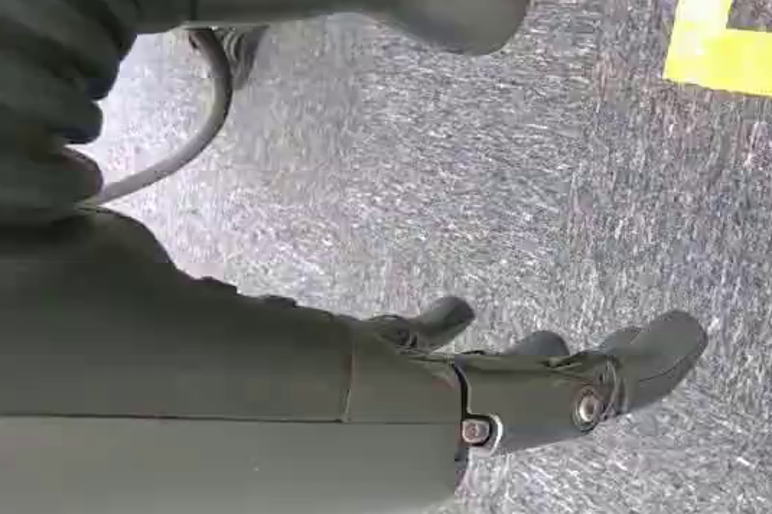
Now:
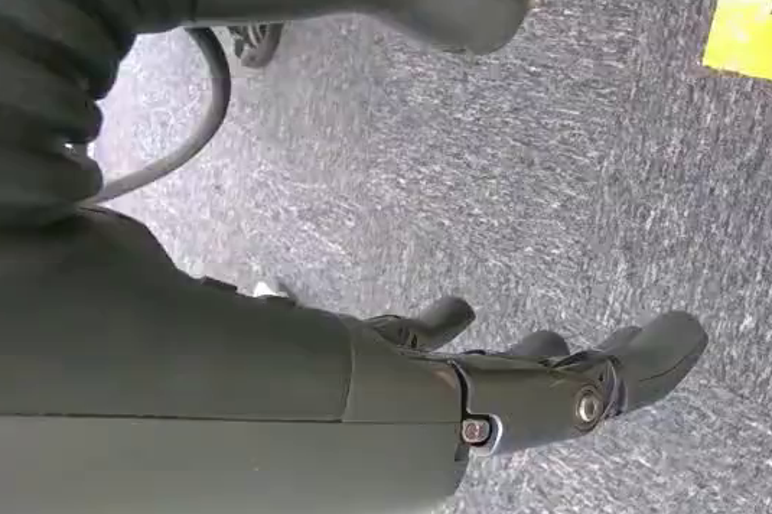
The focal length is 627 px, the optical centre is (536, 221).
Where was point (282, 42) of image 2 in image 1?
[256, 66]
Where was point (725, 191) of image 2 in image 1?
[688, 198]
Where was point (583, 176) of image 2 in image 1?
[554, 189]
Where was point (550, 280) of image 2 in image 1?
[525, 291]
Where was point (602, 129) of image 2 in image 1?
[570, 142]
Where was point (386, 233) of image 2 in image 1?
[363, 250]
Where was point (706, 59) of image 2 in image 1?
[666, 73]
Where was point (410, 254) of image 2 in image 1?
[388, 271]
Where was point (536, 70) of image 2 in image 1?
[505, 86]
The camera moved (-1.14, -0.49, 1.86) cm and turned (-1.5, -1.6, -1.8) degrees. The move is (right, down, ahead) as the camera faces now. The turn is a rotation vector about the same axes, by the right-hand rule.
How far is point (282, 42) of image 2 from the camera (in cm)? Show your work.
In image 1: (256, 66)
Lens distortion: small
With the camera's turn undone = (256, 66) rotated by (1.5, 1.6, 1.8) degrees = (280, 42)
Shift in x = 280 − 282 = -2 px, too small to triangulate
Estimated depth ≈ 125.3 cm
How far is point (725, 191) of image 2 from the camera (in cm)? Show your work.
In image 1: (688, 198)
Lens distortion: small
With the camera's turn undone = (688, 198) rotated by (1.5, 1.6, 1.8) degrees = (708, 186)
Shift in x = 708 − 725 = -17 px
Pixels from centre = 708 − 536 = 172 px
Depth = (focal length × move right − pixels from centre × move ahead) / shift = (627 × (-1.14) − 172 × 1.86) / (-17) = (-714.78 − 319.92) / (-17) = -1034.7 / (-17) = 60.9 cm
